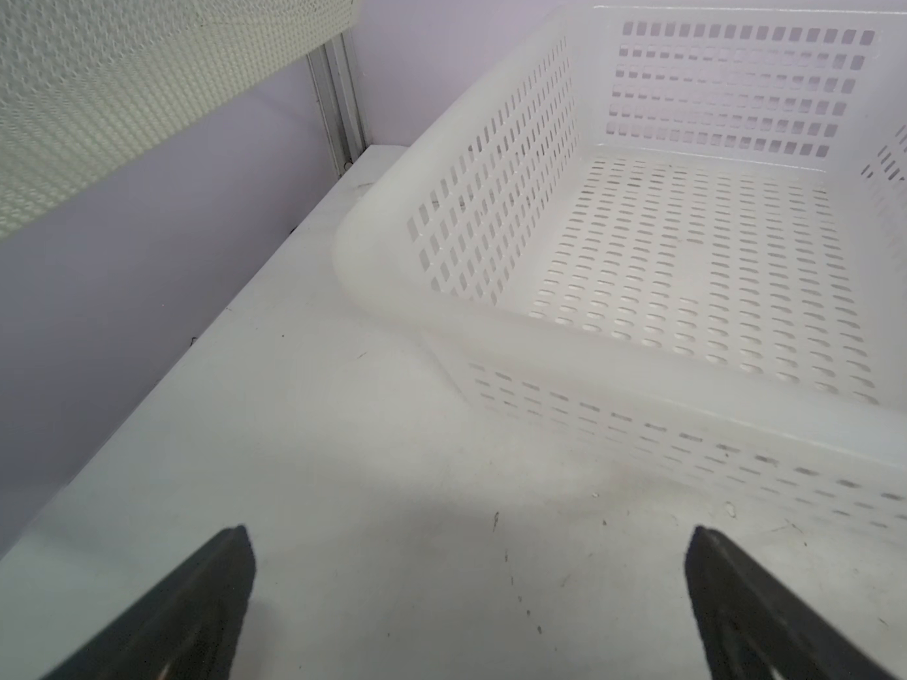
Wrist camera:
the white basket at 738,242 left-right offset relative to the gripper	Right by 176 millimetres.
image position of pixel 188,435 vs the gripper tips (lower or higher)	Higher.
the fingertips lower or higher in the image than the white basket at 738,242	Lower.
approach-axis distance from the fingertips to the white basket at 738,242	209 millimetres.
